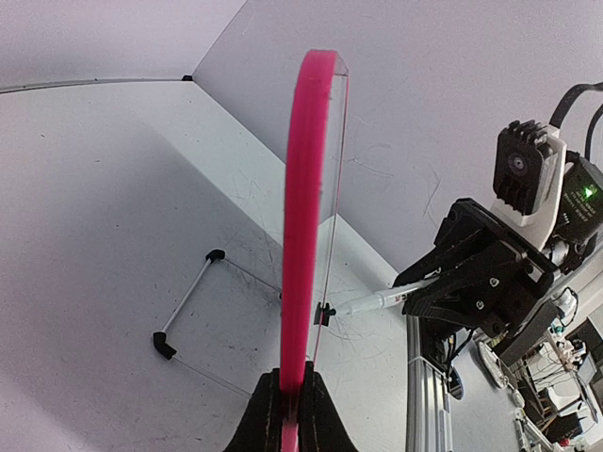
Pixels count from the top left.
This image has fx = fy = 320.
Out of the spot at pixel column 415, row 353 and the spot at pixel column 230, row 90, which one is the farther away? The spot at pixel column 230, row 90.
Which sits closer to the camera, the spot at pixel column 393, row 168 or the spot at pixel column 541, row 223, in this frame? The spot at pixel column 541, row 223.
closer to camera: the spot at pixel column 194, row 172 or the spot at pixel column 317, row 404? The spot at pixel column 317, row 404.
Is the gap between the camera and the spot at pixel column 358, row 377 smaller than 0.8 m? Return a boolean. True
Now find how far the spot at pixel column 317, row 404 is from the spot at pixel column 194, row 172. About 0.428 m.
